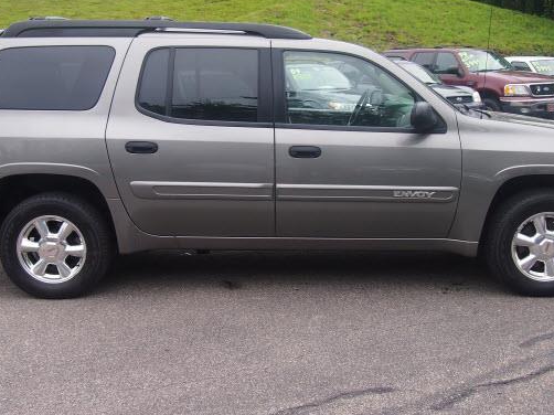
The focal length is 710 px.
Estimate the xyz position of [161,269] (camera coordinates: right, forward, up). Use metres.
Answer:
(-0.95, 5.88, -0.51)

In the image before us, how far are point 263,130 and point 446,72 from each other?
11524 mm

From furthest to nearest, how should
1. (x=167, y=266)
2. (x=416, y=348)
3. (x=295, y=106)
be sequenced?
1. (x=167, y=266)
2. (x=295, y=106)
3. (x=416, y=348)

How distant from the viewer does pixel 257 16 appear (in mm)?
31266

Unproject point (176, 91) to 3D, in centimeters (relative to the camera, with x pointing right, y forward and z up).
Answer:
(-71, 499, 82)

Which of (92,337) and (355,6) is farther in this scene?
(355,6)

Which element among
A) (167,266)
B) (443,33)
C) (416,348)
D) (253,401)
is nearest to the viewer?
(253,401)

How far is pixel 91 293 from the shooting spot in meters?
5.22

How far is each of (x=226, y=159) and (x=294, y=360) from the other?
1.51 metres

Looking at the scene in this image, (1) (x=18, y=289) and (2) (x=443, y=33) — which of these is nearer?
(1) (x=18, y=289)

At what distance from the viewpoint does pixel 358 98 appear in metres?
5.02

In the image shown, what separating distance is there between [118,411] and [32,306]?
1811mm

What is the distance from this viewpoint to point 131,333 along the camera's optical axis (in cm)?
449

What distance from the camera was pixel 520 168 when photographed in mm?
4902

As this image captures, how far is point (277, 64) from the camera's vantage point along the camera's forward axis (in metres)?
5.02

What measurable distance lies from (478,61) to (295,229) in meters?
12.0

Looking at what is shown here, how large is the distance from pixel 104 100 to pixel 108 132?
249 millimetres

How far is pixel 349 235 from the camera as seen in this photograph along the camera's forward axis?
5.06 metres

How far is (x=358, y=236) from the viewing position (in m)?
5.07

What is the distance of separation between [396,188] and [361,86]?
775 mm

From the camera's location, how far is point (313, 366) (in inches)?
157

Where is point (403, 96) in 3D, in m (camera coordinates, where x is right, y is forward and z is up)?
(0.89, 5.03, 0.78)

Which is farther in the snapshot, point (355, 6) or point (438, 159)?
point (355, 6)
